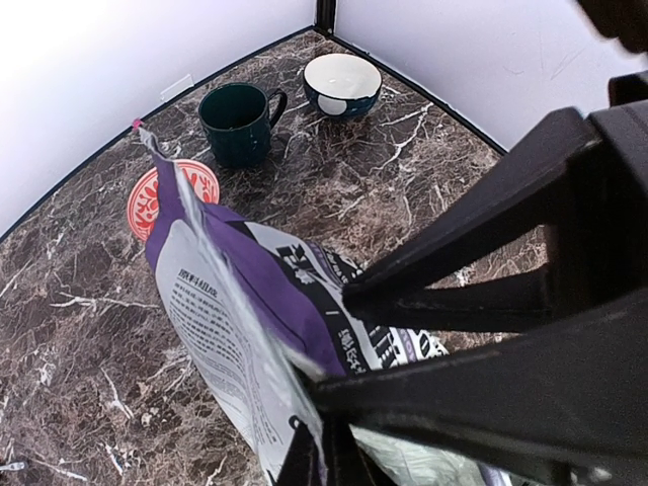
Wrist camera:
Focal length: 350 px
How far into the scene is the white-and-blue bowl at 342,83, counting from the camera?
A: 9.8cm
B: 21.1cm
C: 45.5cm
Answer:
C
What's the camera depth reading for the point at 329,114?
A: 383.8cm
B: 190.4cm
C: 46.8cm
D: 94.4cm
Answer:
C
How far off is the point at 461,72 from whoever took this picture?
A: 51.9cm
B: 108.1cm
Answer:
A
